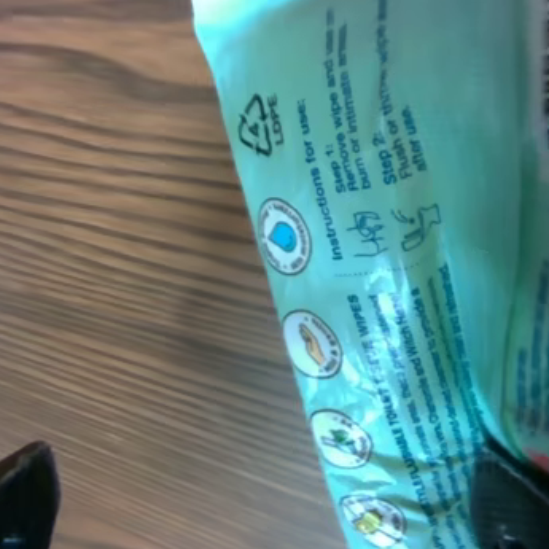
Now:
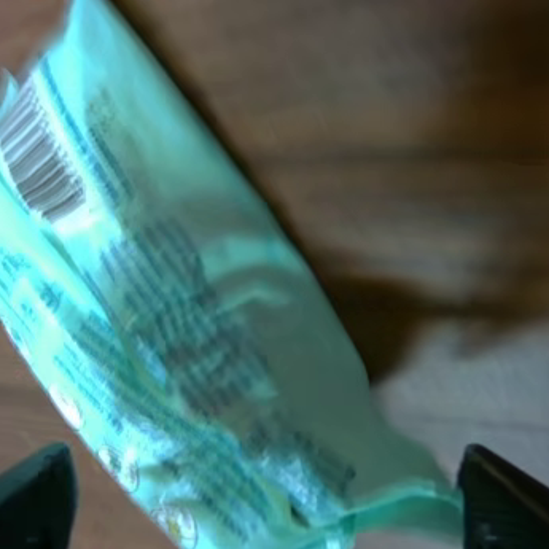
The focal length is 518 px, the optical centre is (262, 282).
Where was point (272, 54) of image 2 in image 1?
out of view
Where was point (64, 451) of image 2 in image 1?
on the gripper
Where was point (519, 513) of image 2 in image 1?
on the gripper
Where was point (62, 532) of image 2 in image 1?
on the gripper
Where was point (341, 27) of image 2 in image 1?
out of view
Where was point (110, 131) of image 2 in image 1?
out of view
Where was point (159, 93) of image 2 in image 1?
out of view
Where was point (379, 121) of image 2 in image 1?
out of view
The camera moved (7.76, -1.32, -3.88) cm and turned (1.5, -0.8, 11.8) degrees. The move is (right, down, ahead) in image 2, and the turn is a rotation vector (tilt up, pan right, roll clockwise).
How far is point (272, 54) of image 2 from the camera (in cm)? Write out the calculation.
In image 1: out of view, so can't triangulate
Estimated depth ≈ 9.5 cm
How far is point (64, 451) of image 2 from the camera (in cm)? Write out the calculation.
In image 1: it moves with the camera, so can't triangulate
Estimated depth ≈ 9.2 cm
